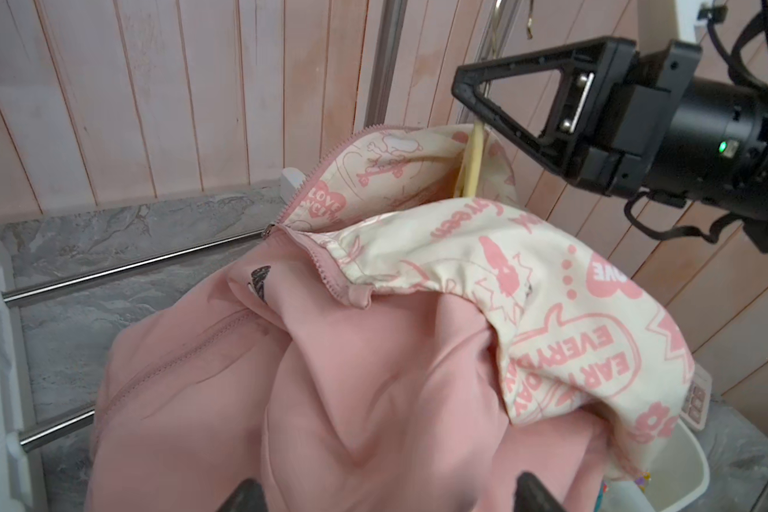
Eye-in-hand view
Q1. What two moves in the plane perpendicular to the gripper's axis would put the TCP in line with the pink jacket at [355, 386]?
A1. left by 0.016 m, then down by 0.036 m

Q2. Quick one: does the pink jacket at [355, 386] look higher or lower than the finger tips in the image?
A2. higher

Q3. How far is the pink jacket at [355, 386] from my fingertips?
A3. 0.084 m

